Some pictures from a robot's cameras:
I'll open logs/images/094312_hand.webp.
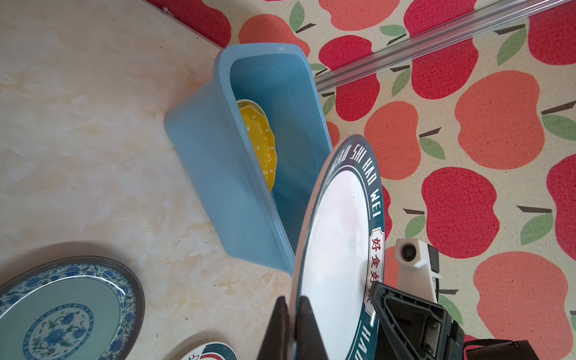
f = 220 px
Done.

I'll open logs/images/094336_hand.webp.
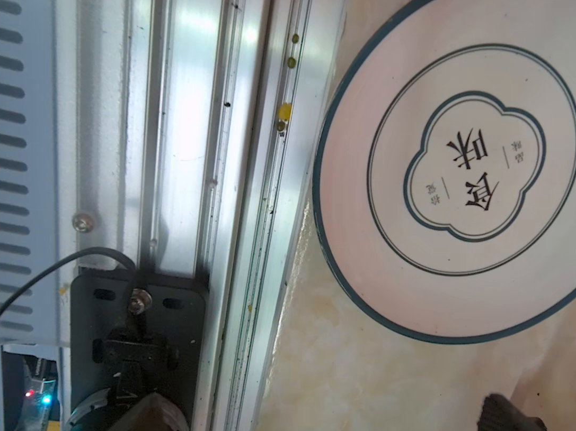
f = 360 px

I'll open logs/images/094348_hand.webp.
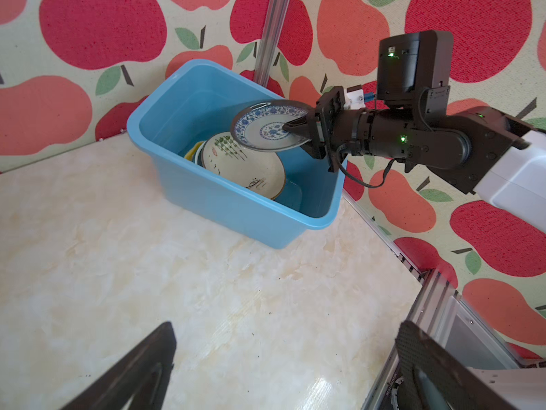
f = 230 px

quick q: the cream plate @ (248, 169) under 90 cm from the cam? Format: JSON {"value": true}
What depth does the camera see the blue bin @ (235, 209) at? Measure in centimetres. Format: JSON {"value_cm": 40.0}
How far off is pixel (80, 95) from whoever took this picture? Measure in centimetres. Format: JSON {"value_cm": 44.7}
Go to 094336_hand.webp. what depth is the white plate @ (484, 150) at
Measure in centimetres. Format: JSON {"value_cm": 17.6}
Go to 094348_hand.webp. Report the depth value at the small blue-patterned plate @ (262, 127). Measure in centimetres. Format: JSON {"value_cm": 41.1}
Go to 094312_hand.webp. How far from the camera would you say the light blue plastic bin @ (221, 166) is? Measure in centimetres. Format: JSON {"value_cm": 31.3}
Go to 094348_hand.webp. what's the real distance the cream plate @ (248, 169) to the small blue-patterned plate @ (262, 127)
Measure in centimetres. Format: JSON {"value_cm": 11.3}
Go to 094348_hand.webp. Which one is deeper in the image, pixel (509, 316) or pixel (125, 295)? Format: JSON {"value": "pixel (509, 316)"}
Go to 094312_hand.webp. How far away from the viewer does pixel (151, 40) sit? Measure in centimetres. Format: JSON {"value_cm": 35.8}
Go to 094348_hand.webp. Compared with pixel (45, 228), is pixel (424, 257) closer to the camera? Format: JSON {"value": false}
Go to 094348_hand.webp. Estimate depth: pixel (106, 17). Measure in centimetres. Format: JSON {"value_cm": 39.2}
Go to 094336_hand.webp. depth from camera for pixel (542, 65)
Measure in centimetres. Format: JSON {"value_cm": 15.9}
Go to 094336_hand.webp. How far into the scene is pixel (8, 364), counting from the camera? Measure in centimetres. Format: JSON {"value_cm": 22.8}
